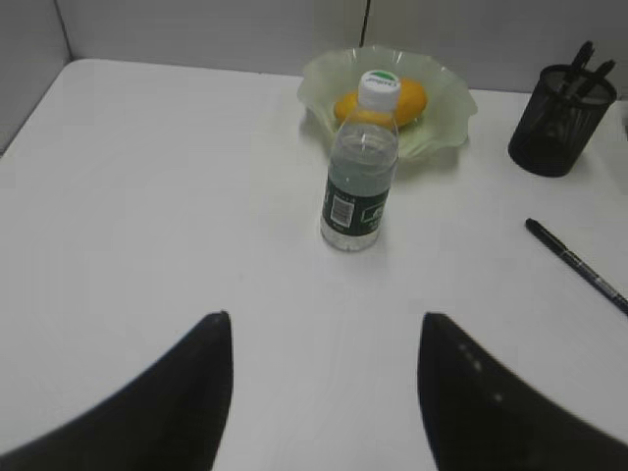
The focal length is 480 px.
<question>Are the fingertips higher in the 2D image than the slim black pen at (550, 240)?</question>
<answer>no</answer>
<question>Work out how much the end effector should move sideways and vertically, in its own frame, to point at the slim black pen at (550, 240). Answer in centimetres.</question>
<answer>23.0 cm right, 11.8 cm down</answer>
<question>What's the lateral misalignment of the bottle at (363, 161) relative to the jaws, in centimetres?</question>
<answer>3.5 cm right</answer>
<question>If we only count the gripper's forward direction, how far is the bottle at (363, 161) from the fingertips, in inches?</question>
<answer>10.9 in</answer>
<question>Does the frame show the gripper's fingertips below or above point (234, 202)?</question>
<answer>below</answer>
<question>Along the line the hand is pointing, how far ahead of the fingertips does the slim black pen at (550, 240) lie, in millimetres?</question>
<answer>345 mm</answer>
